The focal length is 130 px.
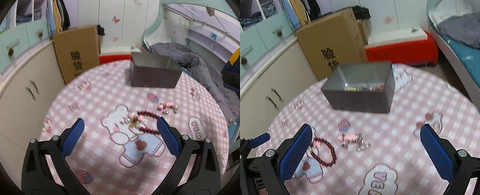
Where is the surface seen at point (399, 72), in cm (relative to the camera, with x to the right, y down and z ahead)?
(10.7, -6.6, 34.6)

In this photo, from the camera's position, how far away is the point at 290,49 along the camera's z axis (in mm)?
904

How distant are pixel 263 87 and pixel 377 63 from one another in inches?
29.15

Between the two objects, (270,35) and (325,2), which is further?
(325,2)

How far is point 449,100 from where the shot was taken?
24.1 centimetres

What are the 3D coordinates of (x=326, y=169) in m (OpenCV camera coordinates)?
(-0.065, 0.137, 0.224)

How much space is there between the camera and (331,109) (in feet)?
1.100

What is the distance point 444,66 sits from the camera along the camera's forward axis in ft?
4.311

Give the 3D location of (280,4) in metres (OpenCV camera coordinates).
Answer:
(-0.727, -0.805, 0.833)

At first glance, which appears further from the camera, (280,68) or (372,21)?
(372,21)

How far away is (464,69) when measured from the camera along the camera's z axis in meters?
0.700

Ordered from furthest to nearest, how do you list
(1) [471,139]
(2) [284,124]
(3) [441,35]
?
(3) [441,35] → (2) [284,124] → (1) [471,139]

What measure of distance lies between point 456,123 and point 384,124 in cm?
14.3

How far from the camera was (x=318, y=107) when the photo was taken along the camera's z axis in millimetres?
352

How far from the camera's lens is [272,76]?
0.749 meters

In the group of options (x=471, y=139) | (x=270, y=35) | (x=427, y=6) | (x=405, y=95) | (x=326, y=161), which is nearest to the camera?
(x=471, y=139)

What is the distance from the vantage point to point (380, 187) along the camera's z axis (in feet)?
0.576

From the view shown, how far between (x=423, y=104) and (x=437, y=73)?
126.6cm

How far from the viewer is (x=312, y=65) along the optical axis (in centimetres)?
113.3

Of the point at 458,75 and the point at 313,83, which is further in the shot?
the point at 313,83

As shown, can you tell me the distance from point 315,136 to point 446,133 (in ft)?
0.886

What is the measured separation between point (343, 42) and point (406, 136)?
88.6 centimetres

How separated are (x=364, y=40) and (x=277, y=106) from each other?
100.4cm
